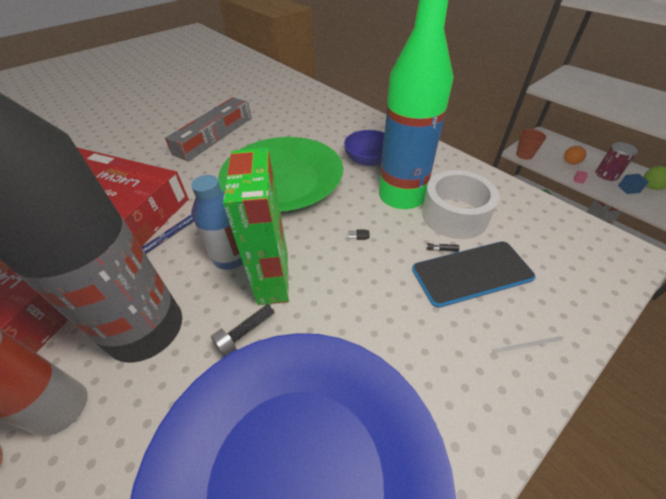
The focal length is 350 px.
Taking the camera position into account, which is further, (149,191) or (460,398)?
(149,191)

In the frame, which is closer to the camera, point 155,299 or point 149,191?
point 155,299

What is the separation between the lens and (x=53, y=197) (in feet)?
0.782

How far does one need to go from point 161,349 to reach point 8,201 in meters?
0.223

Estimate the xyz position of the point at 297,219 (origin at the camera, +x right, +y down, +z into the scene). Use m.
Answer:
(-0.054, -0.046, 0.534)

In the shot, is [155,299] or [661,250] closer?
[155,299]

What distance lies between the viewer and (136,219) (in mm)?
480

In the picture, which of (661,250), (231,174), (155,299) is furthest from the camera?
(661,250)

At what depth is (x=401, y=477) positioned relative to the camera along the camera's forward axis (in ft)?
0.990

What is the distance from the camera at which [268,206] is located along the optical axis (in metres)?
0.316

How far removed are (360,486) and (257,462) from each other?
0.306 feet

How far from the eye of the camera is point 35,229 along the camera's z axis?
0.240 m

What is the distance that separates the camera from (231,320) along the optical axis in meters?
0.418

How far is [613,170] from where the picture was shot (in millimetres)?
1169

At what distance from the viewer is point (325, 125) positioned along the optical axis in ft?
2.359

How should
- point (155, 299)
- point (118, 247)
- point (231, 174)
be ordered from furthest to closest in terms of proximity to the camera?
point (155, 299) → point (231, 174) → point (118, 247)

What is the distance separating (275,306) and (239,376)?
98 mm

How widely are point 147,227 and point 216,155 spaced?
213mm

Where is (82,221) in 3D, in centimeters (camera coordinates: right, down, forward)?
(-18.7, -2.1, 26.1)

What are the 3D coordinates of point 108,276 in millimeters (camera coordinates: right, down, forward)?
(-191, 23, 298)

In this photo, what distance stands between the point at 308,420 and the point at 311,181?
0.375 metres

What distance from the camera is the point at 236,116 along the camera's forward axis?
702mm

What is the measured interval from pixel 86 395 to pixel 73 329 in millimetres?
97
